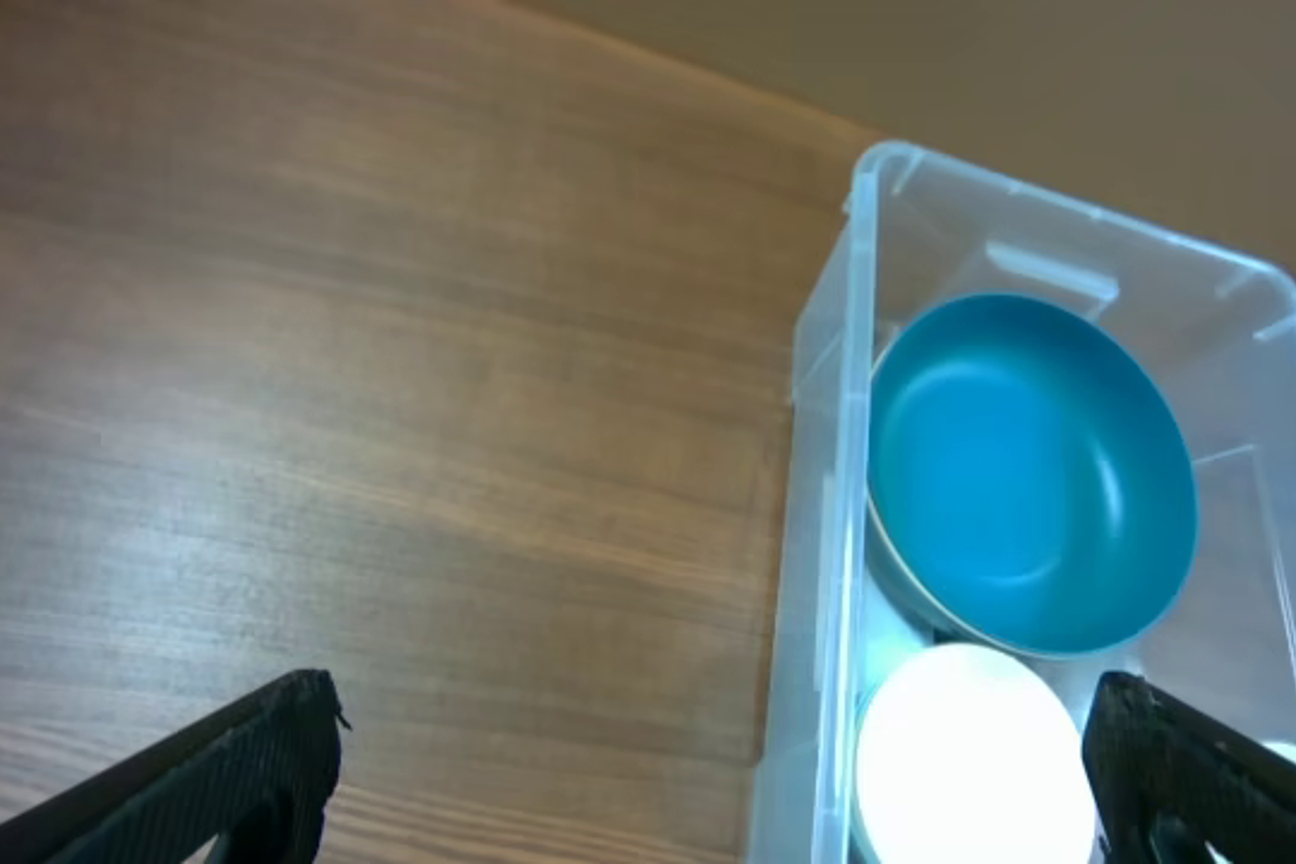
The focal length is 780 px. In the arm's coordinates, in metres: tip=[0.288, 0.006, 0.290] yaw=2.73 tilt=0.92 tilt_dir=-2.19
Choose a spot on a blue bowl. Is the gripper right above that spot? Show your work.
Blue bowl: at (1033, 483)
Spot straight below the gripper: (545, 772)
Gap right in the image ≈ 0.270 m
Gap up in the image ≈ 0.163 m
Image right, in the arm's axes = (cos(yaw), sin(yaw)) = (cos(2.73), sin(2.73)) = (-0.916, 0.400)
Image up, in the arm's axes = (-sin(yaw), cos(yaw)) = (-0.400, -0.916)
Move = gap right · image right + gap up · image up = 0.270 · (-0.916, 0.400) + 0.163 · (-0.400, -0.916) = (-0.313, -0.041) m
Target = tip + move = (0.288, 0.006) + (-0.313, -0.041) = (-0.025, -0.035) m
Length of the move = √((-0.313)² + (-0.041)²) = 0.316 m
Lined up (within 0.02 m)? 0.316 ≥ 0.02, so no
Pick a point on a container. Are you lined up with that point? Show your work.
Container: at (1268, 649)
Spot straight below the gripper: (545, 772)
Gap right in the image ≈ 0.357 m
Gap up in the image ≈ 0.060 m
Image right, in the arm's axes = (cos(yaw), sin(yaw)) = (cos(2.73), sin(2.73)) = (-0.916, 0.400)
Image up, in the arm's axes = (-sin(yaw), cos(yaw)) = (-0.400, -0.916)
Move = gap right · image right + gap up · image up = 0.357 · (-0.916, 0.400) + 0.060 · (-0.400, -0.916) = (-0.351, 0.088) m
Target = tip + move = (0.288, 0.006) + (-0.351, 0.088) = (-0.063, 0.094) m
Length of the move = √((-0.351)² + 0.088²) = 0.362 m
Lined up (within 0.02 m)? 0.362 ≥ 0.02, so no
